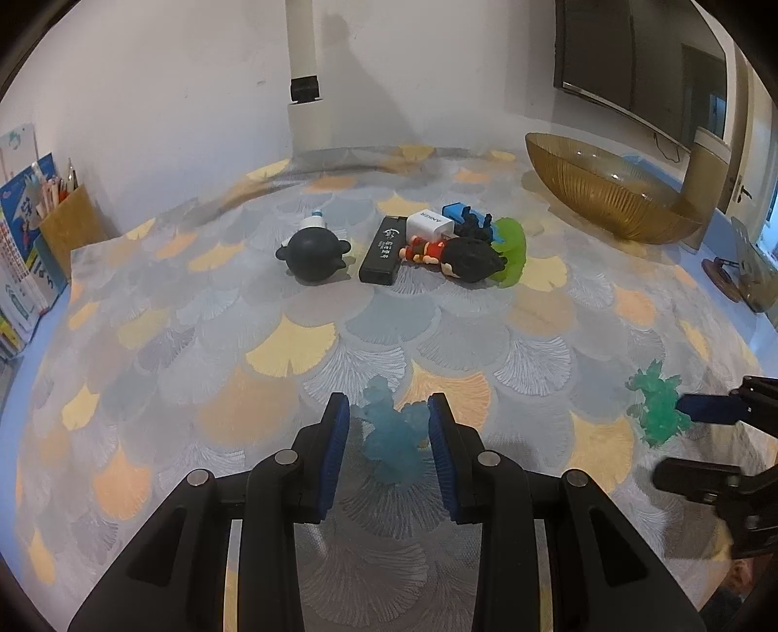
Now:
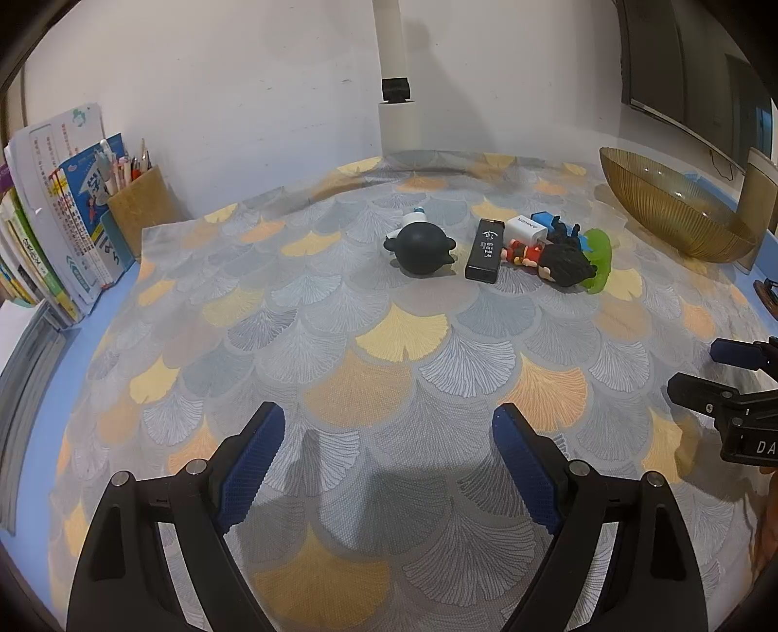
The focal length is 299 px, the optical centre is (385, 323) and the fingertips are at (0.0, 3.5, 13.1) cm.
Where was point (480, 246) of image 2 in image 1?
[377, 246]
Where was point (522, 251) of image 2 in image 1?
[422, 247]
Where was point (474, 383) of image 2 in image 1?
[358, 396]
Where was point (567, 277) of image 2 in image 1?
[471, 272]
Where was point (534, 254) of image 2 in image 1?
[435, 250]
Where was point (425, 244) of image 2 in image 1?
[316, 250]
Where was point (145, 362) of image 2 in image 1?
[73, 389]
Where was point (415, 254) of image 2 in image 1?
[306, 261]
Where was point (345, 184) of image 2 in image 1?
[254, 190]
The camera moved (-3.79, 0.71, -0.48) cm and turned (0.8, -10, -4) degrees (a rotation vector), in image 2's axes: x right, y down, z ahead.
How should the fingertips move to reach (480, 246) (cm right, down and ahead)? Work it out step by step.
Match in image 1: (377, 246)
Lens distortion: too large to triangulate
Depth: about 22.1 cm
Right of the camera: about 7.4 cm
Down from the camera: about -6.1 cm
From the fingertips = (right, down, depth) - fingertips = (7.4, -6.1, 22.1) - (0.0, 3.5, 13.1) = (7.4, -9.6, 9.0) cm
Between the fingers? no
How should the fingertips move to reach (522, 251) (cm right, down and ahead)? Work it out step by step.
Match in image 1: (422, 247)
Lens distortion: too large to triangulate
Depth: about 20.6 cm
Right of the camera: about 10.4 cm
Down from the camera: about -5.5 cm
From the fingertips = (right, down, depth) - fingertips = (10.4, -5.5, 20.6) - (0.0, 3.5, 13.1) = (10.4, -9.0, 7.5) cm
Between the fingers? no
